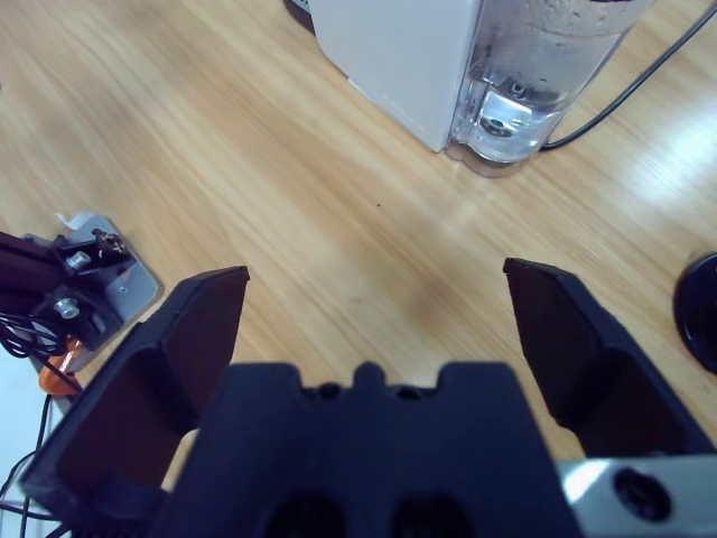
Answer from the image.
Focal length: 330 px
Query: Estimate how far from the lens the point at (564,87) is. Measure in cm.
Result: roughly 20.5 cm
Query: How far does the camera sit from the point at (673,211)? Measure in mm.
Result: roughly 290 mm
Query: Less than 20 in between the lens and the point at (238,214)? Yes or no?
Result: yes
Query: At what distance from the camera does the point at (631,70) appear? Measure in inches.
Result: roughly 12.7 in
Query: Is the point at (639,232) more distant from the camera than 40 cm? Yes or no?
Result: no
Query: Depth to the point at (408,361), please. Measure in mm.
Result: roughly 277 mm
